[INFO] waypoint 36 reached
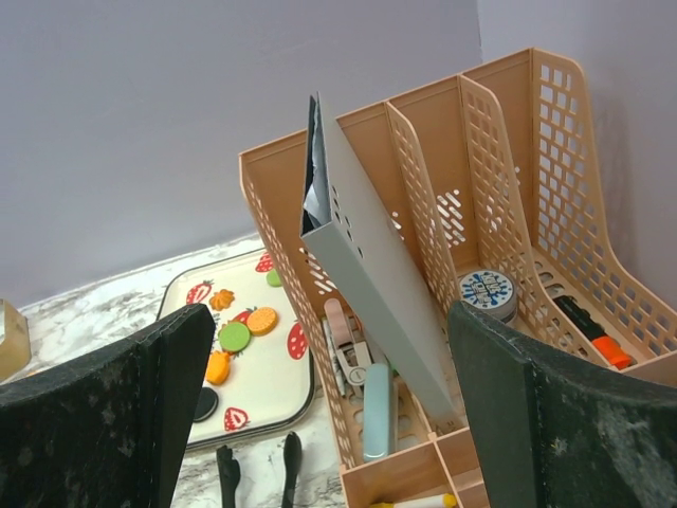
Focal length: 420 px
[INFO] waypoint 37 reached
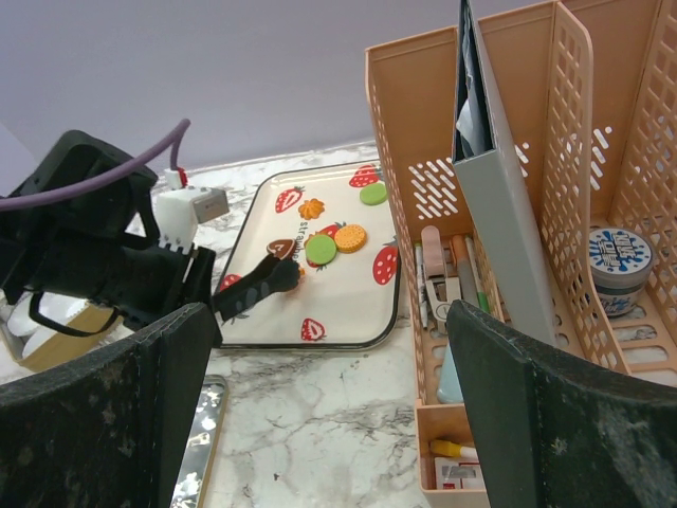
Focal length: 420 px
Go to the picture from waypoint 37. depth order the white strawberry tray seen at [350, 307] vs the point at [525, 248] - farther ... The white strawberry tray seen at [350, 307].
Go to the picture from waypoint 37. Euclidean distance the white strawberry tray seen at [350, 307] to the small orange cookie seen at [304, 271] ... 9.9 centimeters.
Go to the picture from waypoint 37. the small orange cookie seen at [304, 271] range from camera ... 59.1 centimeters.
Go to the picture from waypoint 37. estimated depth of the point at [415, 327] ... 42.3 centimeters.
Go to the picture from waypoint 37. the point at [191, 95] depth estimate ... 76.2 centimeters.
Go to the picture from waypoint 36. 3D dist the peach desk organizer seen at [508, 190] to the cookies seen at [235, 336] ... 41.7 centimeters.
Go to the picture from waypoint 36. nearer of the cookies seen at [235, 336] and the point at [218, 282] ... The cookies seen at [235, 336].
